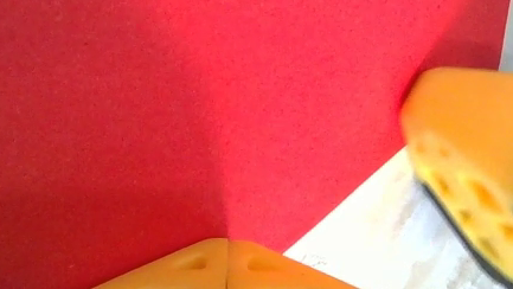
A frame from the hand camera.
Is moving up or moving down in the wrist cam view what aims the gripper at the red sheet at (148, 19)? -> up
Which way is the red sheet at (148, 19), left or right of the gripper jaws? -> left
